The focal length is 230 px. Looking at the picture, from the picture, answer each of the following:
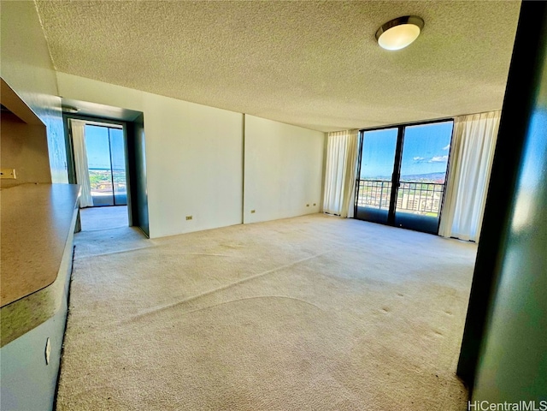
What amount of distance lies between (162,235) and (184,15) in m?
3.15

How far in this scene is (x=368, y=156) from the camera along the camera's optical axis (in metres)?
5.72

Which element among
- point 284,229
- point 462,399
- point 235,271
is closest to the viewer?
point 462,399

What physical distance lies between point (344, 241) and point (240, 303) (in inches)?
98.8

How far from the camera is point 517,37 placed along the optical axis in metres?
1.10

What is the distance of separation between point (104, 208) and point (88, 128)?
2.23m

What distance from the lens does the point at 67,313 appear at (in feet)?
5.88

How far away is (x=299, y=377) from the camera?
4.35 ft

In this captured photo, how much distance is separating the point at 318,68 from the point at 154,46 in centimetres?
167

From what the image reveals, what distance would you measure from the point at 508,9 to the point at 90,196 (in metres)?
8.27

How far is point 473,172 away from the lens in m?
4.04

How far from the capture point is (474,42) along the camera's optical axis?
1900mm

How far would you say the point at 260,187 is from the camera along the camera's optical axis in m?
5.17

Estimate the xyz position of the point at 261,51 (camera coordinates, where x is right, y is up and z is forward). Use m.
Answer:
(-0.12, 1.49, 2.19)

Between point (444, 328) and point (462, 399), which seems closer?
point (462, 399)

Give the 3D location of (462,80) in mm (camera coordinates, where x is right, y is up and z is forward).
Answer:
(2221, 1459, 2648)

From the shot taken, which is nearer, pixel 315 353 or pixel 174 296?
pixel 315 353

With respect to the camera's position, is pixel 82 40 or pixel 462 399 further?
pixel 82 40

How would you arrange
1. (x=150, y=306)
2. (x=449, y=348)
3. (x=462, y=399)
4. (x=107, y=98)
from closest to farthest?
(x=462, y=399) → (x=449, y=348) → (x=150, y=306) → (x=107, y=98)

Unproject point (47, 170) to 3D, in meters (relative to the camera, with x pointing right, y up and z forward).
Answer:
(-2.12, 0.32, 2.11)

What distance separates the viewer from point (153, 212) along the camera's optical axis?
12.3 ft

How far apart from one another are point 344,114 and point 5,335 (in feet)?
15.6

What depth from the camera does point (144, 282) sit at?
235 centimetres
